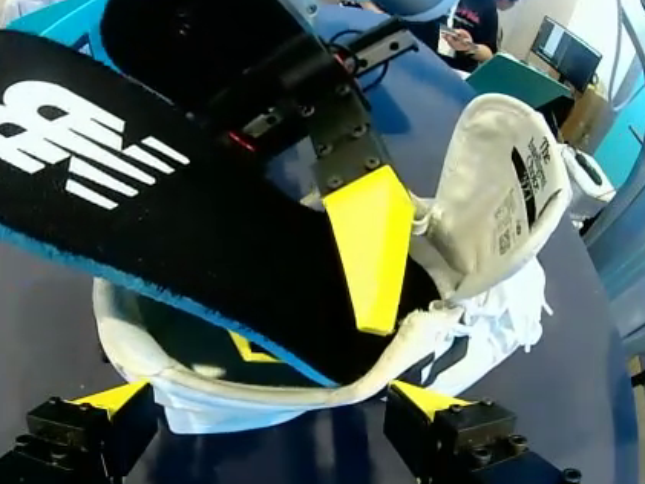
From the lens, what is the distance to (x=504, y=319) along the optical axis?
0.530 ft

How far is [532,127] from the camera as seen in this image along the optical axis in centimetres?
9.8

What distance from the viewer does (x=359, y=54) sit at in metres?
0.113

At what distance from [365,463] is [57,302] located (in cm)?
24.8

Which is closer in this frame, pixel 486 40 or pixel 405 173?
pixel 405 173

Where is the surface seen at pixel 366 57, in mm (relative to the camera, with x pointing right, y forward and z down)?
(20, 113, -73)

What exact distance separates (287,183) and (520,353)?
0.836ft

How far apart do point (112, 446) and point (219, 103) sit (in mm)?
130

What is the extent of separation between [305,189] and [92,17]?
0.410m

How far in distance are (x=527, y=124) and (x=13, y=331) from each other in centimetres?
33.9

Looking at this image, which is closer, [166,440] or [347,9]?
[166,440]

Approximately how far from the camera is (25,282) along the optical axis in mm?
182

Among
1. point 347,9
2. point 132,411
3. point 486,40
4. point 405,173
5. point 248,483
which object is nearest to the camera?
point 132,411

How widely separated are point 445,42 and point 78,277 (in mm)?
1330

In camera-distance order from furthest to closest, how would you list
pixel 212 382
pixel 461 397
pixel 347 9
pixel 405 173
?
pixel 347 9 → pixel 405 173 → pixel 461 397 → pixel 212 382

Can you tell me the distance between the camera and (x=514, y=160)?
111 mm

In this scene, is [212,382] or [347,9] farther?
[347,9]

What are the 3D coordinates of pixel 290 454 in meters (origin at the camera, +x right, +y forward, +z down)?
(-0.015, 0.161, 0.125)

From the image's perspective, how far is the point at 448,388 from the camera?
0.163 meters

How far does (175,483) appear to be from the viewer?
13.6 cm

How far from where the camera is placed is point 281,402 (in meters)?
0.105

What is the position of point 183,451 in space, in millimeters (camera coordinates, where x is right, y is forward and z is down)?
(-78, 149, 124)

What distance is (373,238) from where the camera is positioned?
0.089m
